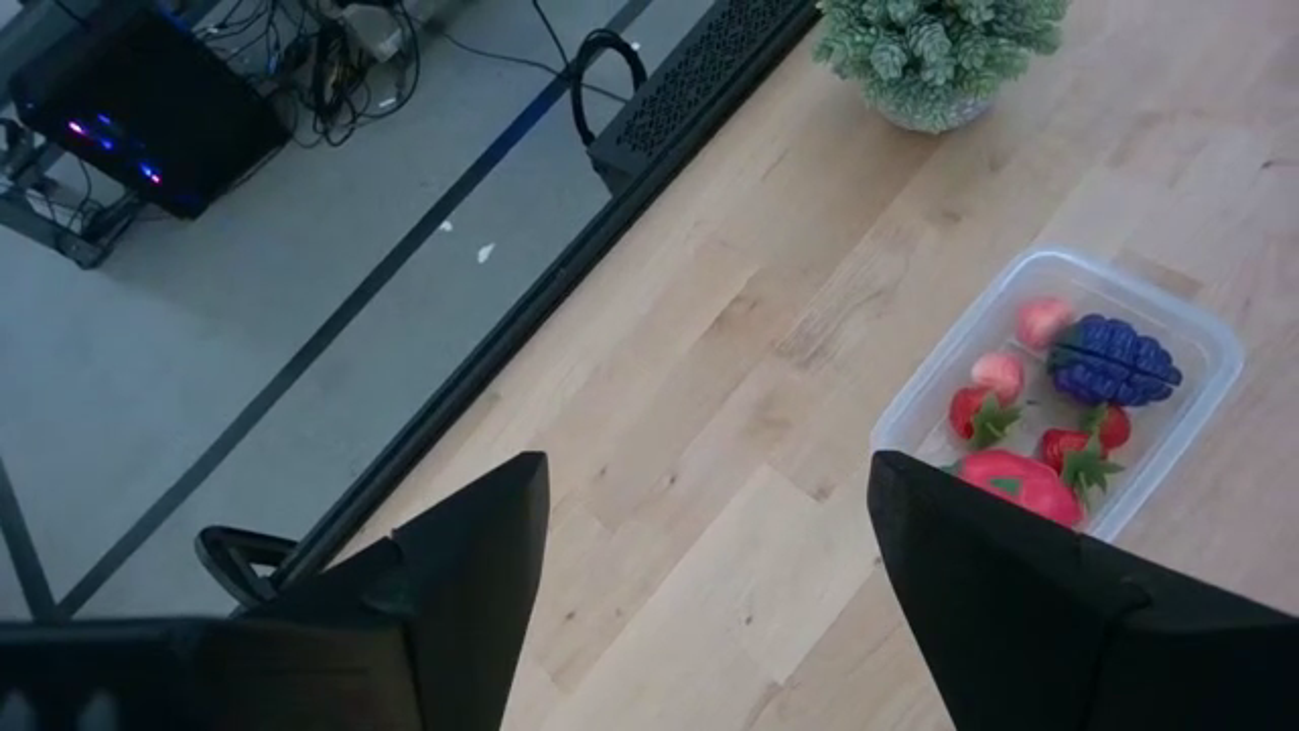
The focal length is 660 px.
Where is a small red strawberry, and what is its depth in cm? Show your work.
Position in the image: (1076, 453)
Endpoints: (1060, 475), (1097, 437)
Size in pixels = sqrt((1097 - 1060)^2 + (475 - 437)^2) = 53 px
Physical size ≈ 2.8 cm
Distance = focal length * physical size / size in pixels = 660 * 2.8 / 53 = 34.9 cm
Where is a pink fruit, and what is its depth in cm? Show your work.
Position in the image: (999, 368)
Endpoints: (978, 358), (1021, 388)
Size in pixels = sqrt((1021 - 978)^2 + (388 - 358)^2) = 52 px
Physical size ≈ 2.9 cm
Distance = focal length * physical size / size in pixels = 660 * 2.9 / 52 = 36.8 cm
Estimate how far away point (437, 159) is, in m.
1.90
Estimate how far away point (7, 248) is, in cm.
241.7
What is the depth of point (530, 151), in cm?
179.1
